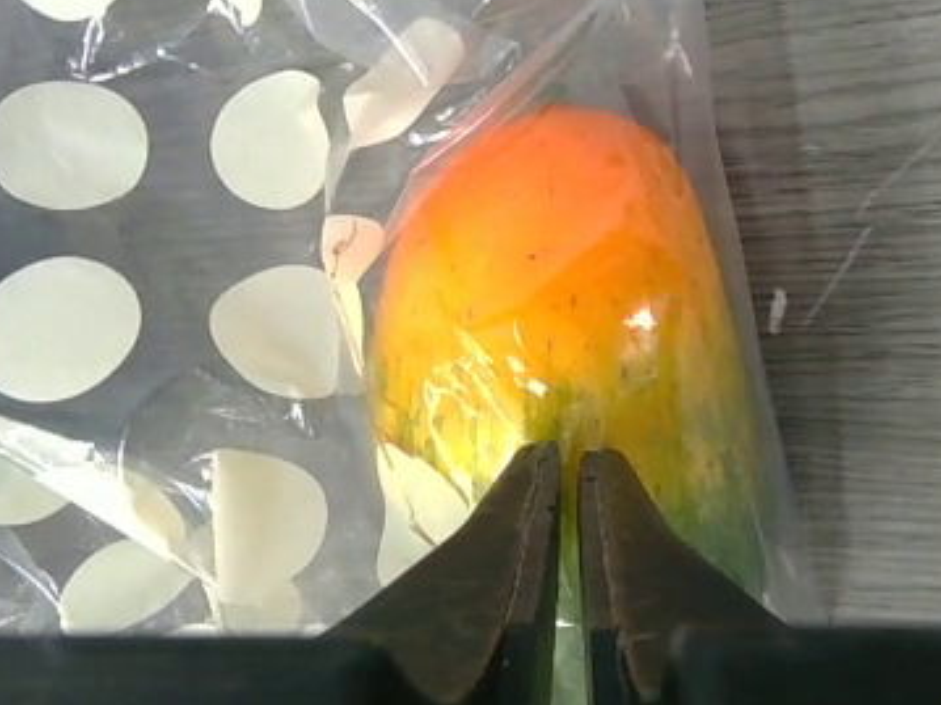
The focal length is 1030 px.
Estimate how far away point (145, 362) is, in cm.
22.6
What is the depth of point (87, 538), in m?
0.229
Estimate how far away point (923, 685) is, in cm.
3.3
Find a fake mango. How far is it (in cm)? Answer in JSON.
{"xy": [554, 307], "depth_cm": 14.5}
